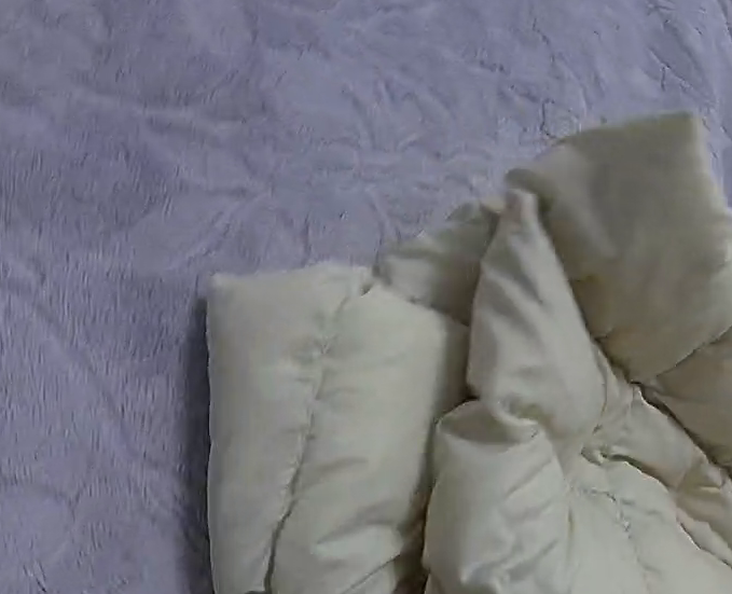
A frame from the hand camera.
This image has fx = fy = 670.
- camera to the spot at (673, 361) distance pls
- approximately 159 millimetres
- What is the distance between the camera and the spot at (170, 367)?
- approximately 129 millimetres
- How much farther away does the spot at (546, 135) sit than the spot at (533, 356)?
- approximately 106 millimetres
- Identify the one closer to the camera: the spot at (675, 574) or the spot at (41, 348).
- the spot at (41, 348)
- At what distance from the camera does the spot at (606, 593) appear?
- approximately 128 millimetres
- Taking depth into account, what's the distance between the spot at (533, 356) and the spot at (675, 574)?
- approximately 84 millimetres
